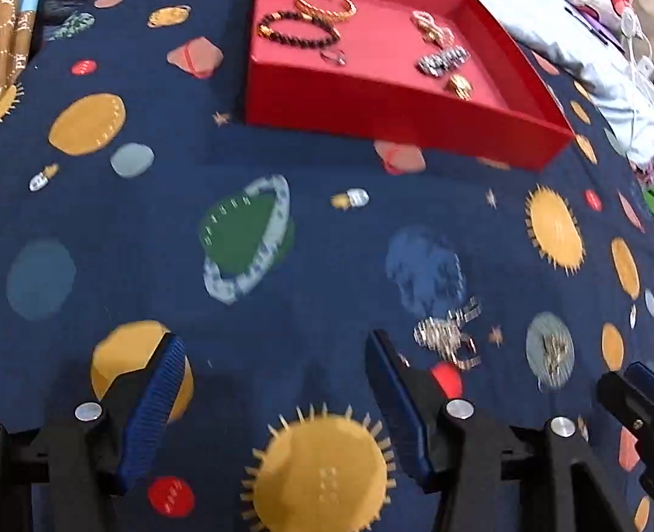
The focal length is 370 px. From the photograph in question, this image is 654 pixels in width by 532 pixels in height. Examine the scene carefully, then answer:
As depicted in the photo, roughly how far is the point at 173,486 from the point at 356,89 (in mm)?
216

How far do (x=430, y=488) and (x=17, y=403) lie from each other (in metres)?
0.168

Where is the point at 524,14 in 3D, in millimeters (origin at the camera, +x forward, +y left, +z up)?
(400, -311, 356)

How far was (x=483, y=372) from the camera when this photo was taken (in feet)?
0.611

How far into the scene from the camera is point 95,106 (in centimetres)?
19.1

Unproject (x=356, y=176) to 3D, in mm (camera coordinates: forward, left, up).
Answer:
(214, -18, 52)

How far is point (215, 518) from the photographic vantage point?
0.126 m

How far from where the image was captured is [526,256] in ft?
0.746

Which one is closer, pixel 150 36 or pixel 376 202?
pixel 376 202

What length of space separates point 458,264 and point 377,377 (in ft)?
0.406

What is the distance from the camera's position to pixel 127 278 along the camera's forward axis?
157mm

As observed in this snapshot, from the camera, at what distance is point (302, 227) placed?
7.54 inches

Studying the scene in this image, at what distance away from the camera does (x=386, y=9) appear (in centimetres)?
32.8

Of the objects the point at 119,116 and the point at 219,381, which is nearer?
the point at 219,381

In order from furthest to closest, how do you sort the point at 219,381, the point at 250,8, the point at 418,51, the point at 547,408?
the point at 418,51 → the point at 250,8 → the point at 547,408 → the point at 219,381

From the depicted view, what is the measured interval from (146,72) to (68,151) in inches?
3.32

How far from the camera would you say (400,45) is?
297 millimetres

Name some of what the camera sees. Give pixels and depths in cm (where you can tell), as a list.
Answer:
- red tray [394,113]: 20.8 cm
- dark blue planet-print bedspread [152,222]: 17.1 cm
- gold bracelet [327,2]
- dark beaded bracelet [300,28]
